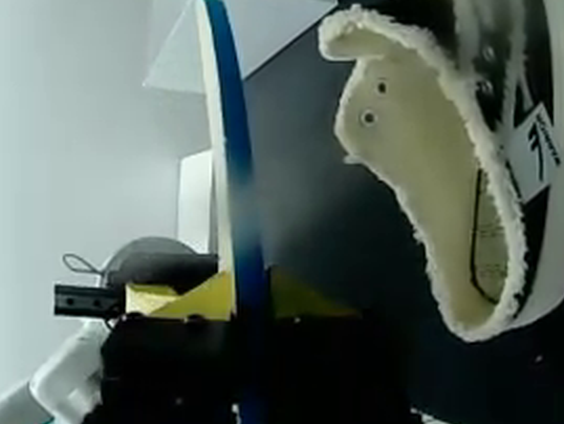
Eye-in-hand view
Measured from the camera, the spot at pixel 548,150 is 7 in away.
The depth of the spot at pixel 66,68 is 53 in.
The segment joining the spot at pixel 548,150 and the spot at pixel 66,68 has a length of 61 in.
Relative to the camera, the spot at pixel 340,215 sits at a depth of 16 in.
